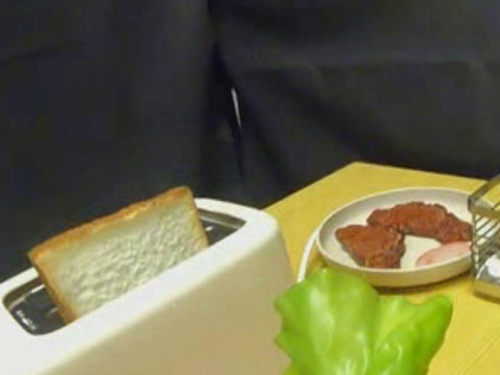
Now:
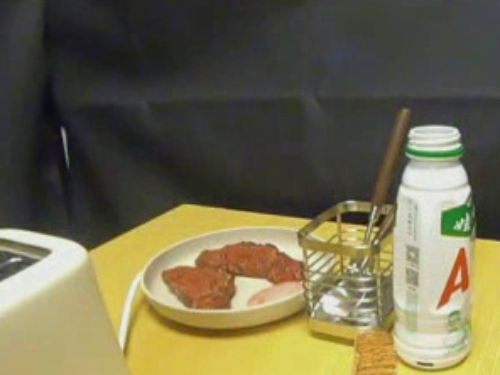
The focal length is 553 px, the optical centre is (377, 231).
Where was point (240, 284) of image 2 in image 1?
[410, 244]
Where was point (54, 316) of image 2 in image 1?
[246, 285]
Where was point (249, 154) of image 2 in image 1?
[420, 117]
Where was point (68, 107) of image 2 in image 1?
[237, 70]
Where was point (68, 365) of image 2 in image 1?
[252, 325]
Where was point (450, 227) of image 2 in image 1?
out of view
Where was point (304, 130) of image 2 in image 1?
[474, 95]
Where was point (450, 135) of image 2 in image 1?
out of view
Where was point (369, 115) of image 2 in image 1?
out of view
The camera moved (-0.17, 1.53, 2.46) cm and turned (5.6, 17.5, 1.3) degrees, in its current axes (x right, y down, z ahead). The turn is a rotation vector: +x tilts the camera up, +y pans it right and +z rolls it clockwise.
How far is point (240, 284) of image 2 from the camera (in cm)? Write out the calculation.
Same point in image 1: (410, 244)
Lens distortion: too large to triangulate
Estimated depth ~ 57.2 cm
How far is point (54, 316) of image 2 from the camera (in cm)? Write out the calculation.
Same point in image 1: (246, 285)
Lens distortion: too large to triangulate
Estimated depth ~ 24.3 cm
